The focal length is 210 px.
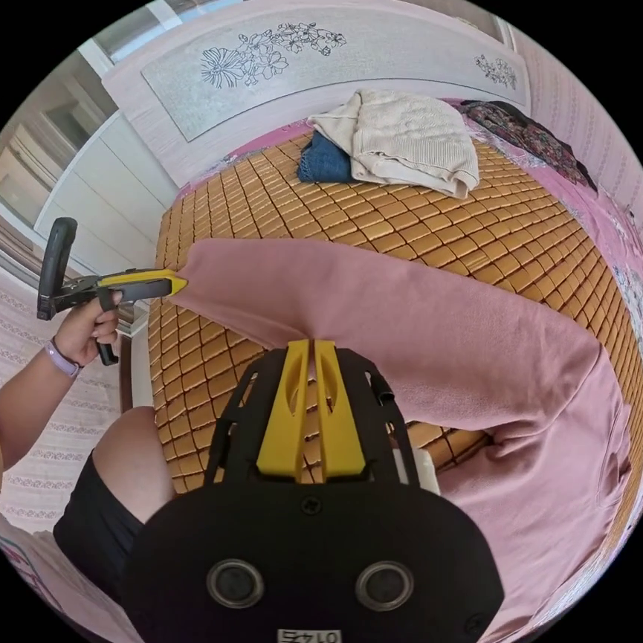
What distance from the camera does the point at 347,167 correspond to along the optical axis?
0.906ft

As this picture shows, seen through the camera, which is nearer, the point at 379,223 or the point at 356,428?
the point at 356,428

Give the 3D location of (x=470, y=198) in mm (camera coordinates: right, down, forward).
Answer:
(240, -203, 256)

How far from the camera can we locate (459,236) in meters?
0.233

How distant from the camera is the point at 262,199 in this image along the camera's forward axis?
340 millimetres

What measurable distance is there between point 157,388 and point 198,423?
0.349 ft

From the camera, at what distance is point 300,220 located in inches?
11.60

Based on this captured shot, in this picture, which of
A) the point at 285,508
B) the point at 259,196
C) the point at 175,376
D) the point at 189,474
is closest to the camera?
the point at 285,508

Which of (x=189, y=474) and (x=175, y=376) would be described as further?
(x=175, y=376)

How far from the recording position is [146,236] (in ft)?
2.347

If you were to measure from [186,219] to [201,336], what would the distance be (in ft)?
1.082

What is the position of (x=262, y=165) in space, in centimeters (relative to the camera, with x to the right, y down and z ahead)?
(-13.2, -36.5, 40.0)

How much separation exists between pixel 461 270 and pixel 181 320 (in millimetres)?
388

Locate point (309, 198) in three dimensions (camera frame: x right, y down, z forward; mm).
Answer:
(-18, -203, 312)

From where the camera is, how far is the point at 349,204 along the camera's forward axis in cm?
28.8

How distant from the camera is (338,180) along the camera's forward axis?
29.2cm

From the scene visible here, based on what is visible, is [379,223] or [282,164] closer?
[379,223]

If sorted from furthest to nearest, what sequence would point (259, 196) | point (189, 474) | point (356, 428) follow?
point (259, 196)
point (189, 474)
point (356, 428)

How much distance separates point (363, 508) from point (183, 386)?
11.04 inches

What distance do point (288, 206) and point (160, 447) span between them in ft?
1.352

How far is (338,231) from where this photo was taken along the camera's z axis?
0.889 ft

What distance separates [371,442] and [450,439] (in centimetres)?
15.5

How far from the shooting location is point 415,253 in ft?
0.780
